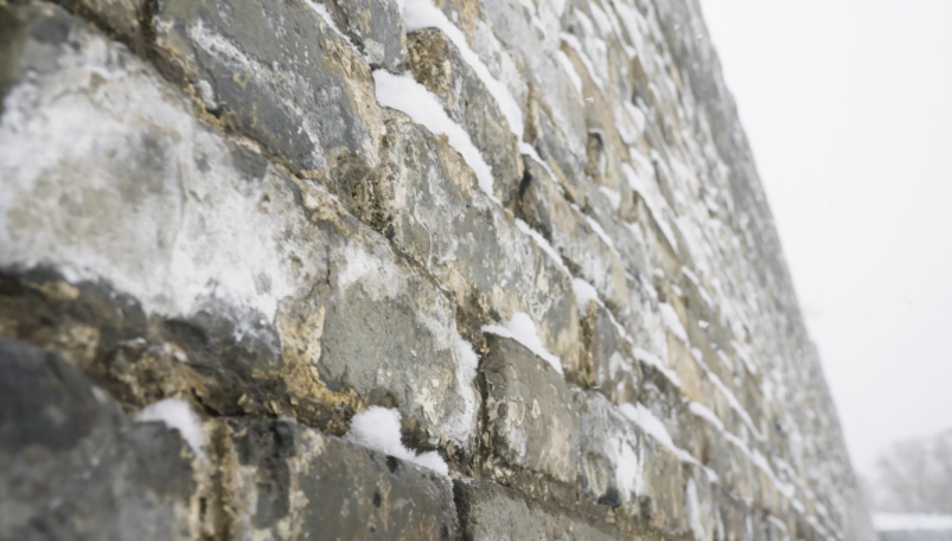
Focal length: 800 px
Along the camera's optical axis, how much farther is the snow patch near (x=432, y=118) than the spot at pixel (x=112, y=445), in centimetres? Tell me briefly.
by 35.2 centimetres

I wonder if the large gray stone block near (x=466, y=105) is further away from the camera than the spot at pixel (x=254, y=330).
yes

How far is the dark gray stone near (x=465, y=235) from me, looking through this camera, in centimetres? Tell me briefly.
About 87.3 centimetres.

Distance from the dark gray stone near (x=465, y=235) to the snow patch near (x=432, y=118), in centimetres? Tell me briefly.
13.0 centimetres

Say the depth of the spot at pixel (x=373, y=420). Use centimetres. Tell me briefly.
Looks like 69.9 centimetres.

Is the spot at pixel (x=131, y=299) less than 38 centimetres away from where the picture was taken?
no

